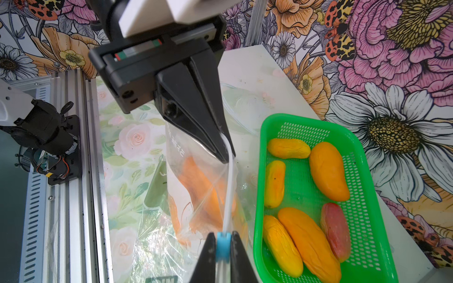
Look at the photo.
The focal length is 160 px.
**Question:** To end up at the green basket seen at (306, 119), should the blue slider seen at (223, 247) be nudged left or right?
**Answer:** Right.

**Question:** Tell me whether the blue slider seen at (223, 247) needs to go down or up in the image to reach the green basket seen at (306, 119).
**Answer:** Up.

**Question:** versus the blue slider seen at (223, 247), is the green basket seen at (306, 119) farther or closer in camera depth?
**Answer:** Farther.

